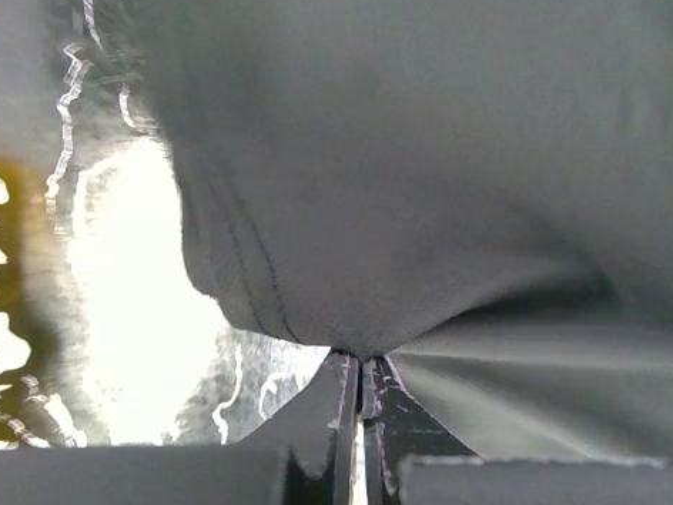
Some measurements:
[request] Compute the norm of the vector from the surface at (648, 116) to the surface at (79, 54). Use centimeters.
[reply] 23.8 cm
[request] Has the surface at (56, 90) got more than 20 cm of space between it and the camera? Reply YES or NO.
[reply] YES
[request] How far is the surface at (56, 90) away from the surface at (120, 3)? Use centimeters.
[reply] 4.7 cm
